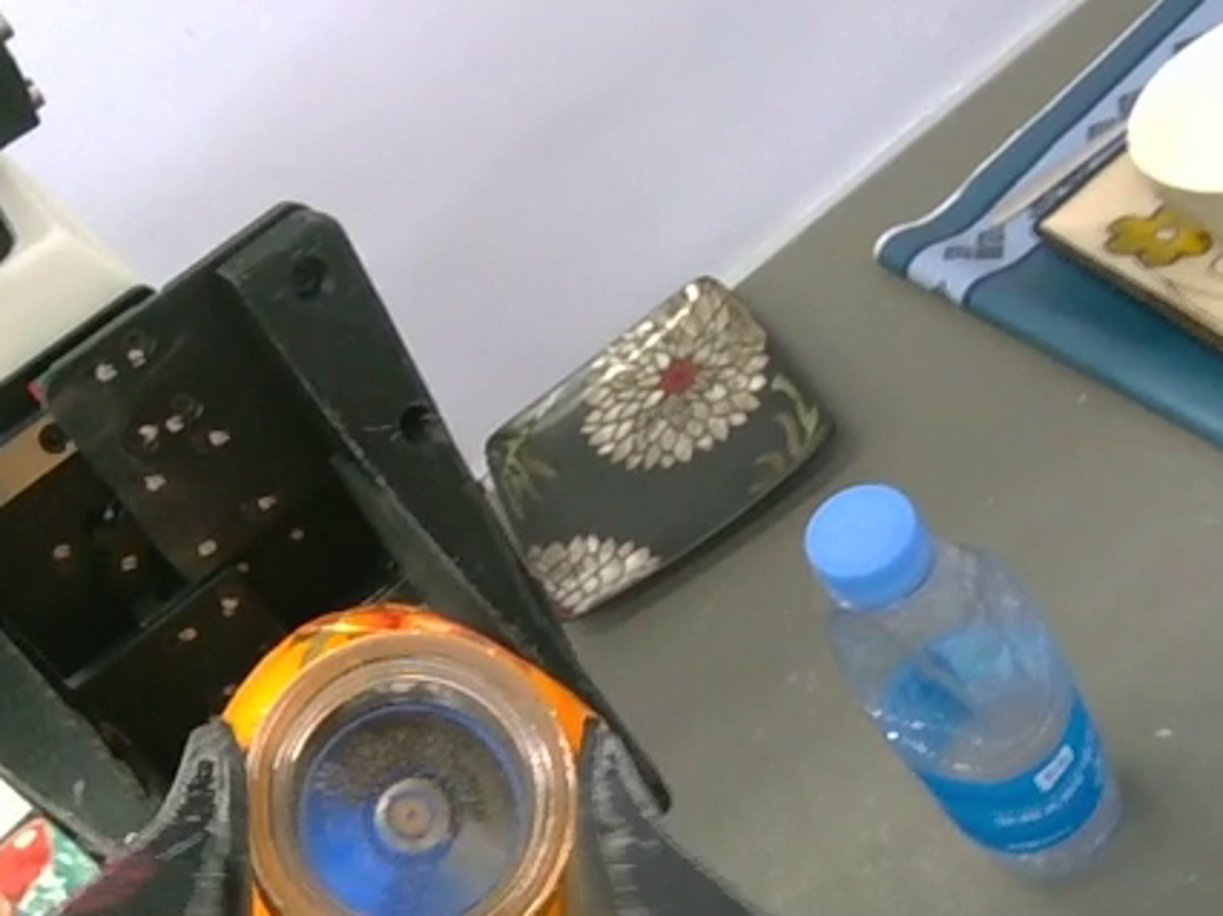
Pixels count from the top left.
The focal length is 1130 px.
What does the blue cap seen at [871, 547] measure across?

3.2 cm

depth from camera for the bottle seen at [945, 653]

34.1 cm

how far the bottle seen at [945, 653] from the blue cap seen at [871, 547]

5.2 cm

